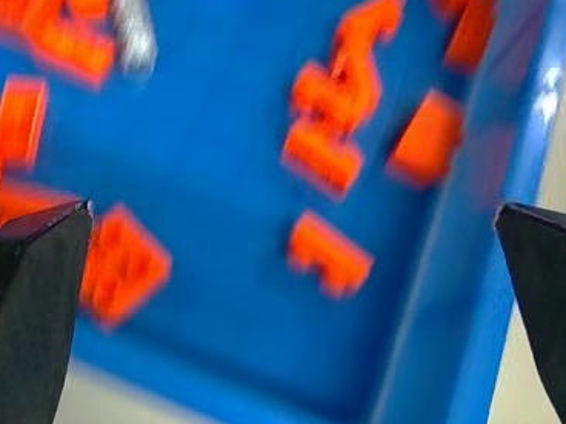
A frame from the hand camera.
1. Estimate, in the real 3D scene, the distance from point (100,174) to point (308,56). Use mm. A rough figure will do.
101
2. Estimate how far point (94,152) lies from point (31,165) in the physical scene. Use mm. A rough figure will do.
24
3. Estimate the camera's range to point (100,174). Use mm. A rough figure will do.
227
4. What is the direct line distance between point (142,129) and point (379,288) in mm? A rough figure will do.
109
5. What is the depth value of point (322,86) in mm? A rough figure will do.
238
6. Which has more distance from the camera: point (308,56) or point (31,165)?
point (308,56)
